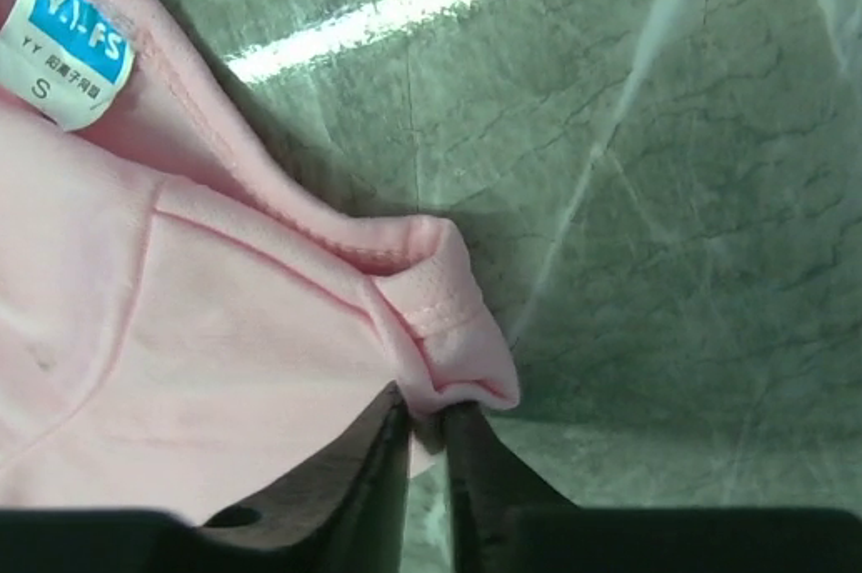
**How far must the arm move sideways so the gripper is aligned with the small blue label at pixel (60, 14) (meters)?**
Left by 0.072m.

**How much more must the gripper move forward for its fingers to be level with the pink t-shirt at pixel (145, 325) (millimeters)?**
About 22mm.

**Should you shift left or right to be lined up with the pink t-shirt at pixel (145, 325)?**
Left.

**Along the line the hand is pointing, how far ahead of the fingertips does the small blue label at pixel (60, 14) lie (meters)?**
About 0.046m.

